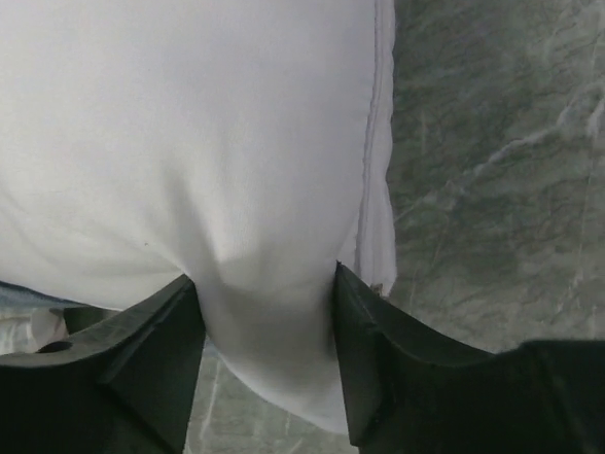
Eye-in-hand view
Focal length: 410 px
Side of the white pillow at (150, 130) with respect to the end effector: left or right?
left
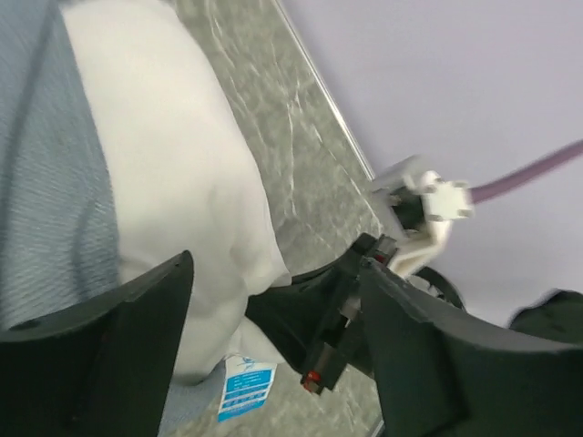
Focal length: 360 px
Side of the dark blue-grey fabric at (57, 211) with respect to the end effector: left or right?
left
